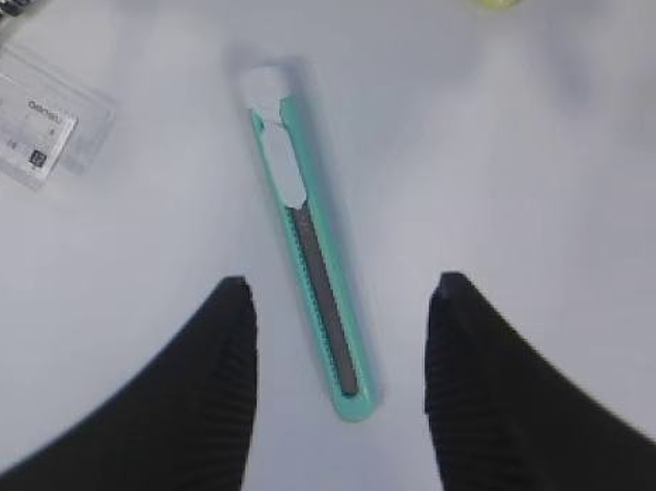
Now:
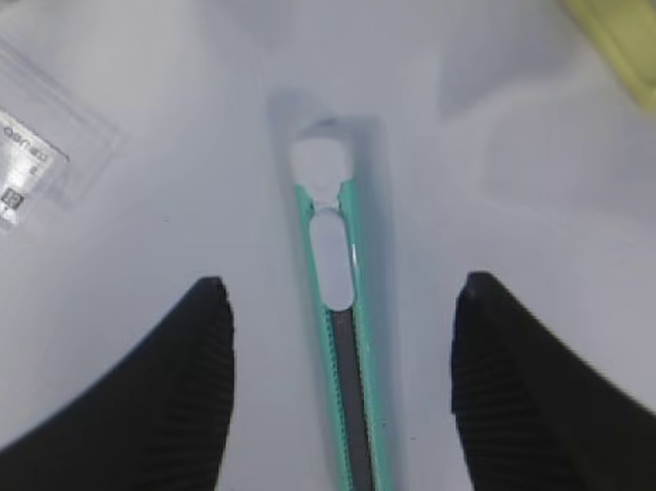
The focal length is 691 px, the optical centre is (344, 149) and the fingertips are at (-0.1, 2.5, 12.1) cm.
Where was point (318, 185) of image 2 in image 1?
[264, 106]
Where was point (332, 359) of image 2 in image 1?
[299, 255]
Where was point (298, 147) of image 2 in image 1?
[245, 79]
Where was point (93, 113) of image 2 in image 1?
[96, 92]
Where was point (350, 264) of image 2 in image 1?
[298, 165]
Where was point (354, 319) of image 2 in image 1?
[310, 215]
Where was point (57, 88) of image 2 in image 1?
[67, 78]
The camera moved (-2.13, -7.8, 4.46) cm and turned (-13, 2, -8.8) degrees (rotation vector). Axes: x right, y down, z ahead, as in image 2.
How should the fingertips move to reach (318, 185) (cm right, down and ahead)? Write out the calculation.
In image 1: (264, 106)
Lens distortion: small
Without the rotation = (264, 106) rotated by (13, -2, 8.8) degrees = (256, -71)
Disparity in y = -71 - 185 = -256 px
Pixels from centre = -71 - 149 = -220 px
Depth = (focal length · move down - pixels from centre · move ahead) / disparity = (691 · (-7.8) - (-220) · 4.46) / (-256) = (-5389.8 - (-981.2)) / (-256) = -4408.6 / (-256) = 17.2 cm
Right of the camera = (x - centre x) · depth / focal length = (318 - 344) · 17.2 / 691 = -0.6 cm
Down from the camera = (y - centre y) · depth / focal length = (185 - 149) · 17.2 / 691 = 0.9 cm
From the fingertips = (right, down, depth) - fingertips = (-0.6, 0.9, 17.2) - (-0.1, 2.5, 12.1) = (-0.5, -1.6, 5.1) cm
If I closed now, would that point be between the fingertips? no
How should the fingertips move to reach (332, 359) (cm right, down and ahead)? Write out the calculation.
In image 1: (299, 255)
Lens distortion: small
Without the rotation = (299, 255) rotated by (13, -2, 8.8) degrees = (272, 88)
Disparity in y = 88 - 359 = -271 px
Pixels from centre = 88 - 149 = -61 px
Depth = (focal length · move down - pixels from centre · move ahead) / disparity = (691 · (-7.8) - (-61) · 4.46) / (-271) = (-5389.8 - (-272.06)) / (-271) = -5117.74 / (-271) = 18.9 cm
Right of the camera = (x - centre x) · depth / focal length = (332 - 344) · 18.9 / 691 = -0.3 cm
Down from the camera = (y - centre y) · depth / focal length = (359 - 149) · 18.9 / 691 = 5.7 cm
From the fingertips = (right, down, depth) - fingertips = (-0.3, 5.7, 18.9) - (-0.1, 2.5, 12.1) = (-0.2, 3.2, 6.8) cm
If I closed now, would that point be between the fingertips? no
